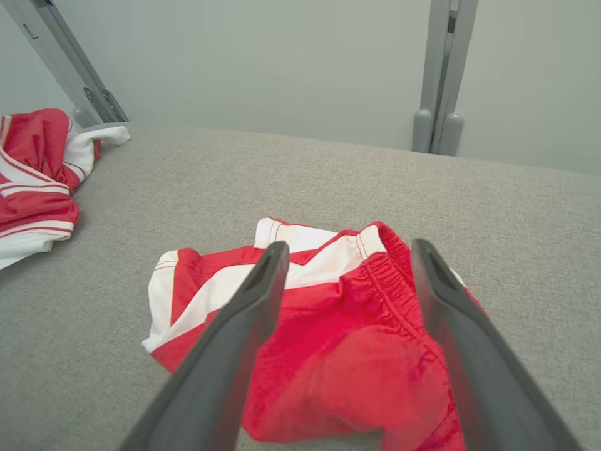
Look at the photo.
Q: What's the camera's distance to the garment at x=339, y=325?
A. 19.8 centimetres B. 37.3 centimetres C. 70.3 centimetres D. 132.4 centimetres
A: A.
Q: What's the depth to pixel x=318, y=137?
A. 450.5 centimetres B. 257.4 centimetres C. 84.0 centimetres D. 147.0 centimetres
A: C.
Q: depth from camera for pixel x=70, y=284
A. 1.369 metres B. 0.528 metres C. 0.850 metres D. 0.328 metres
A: D.
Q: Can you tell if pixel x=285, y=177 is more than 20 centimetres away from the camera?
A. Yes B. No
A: A.
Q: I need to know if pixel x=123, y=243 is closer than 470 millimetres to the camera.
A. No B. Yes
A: B.
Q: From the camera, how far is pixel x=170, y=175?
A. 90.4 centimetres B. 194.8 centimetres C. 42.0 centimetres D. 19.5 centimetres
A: C.
